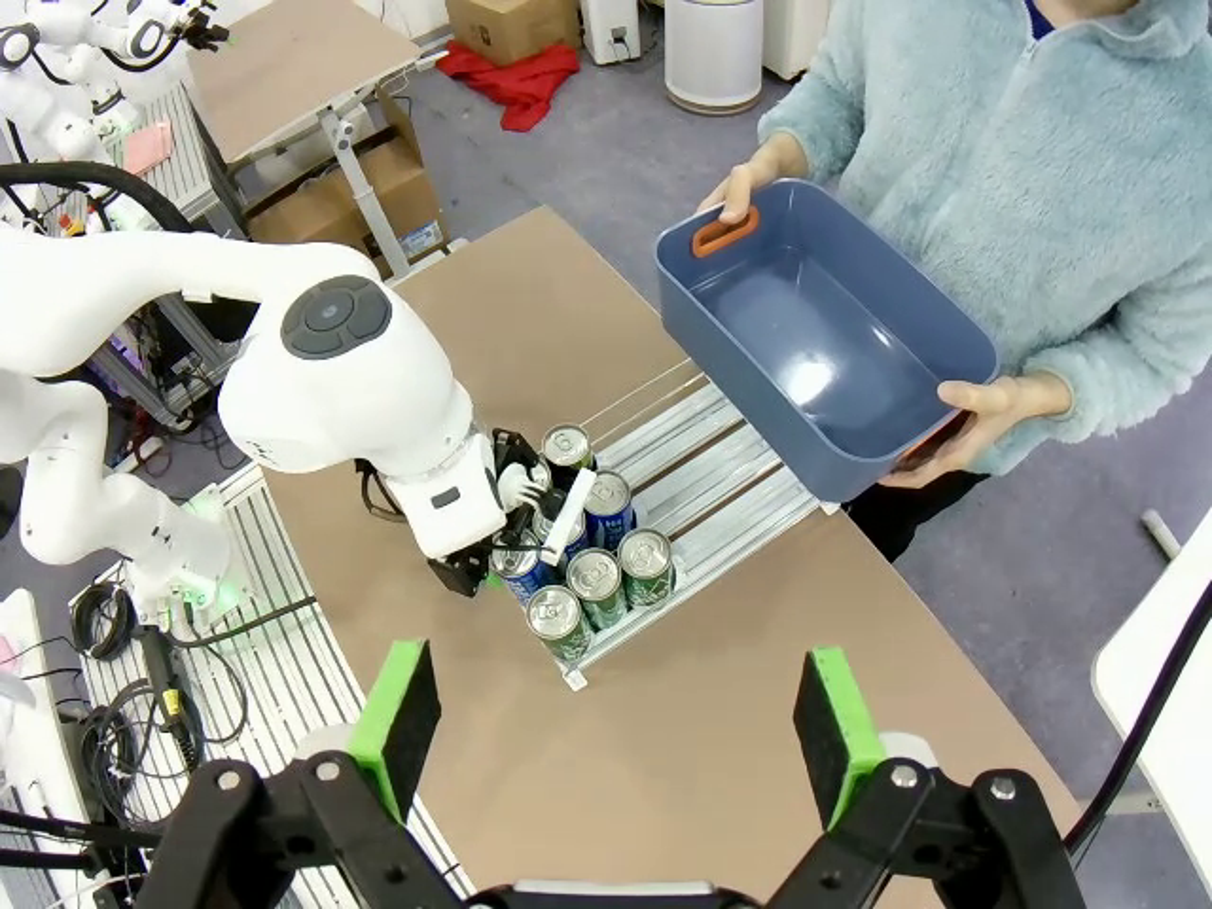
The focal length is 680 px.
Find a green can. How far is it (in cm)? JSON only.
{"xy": [595, 576], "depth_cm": 63.9}
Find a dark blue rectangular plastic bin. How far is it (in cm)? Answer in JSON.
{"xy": [830, 341], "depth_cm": 62.5}
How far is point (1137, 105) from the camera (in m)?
0.33
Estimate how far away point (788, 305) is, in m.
0.65
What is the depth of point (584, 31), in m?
2.59
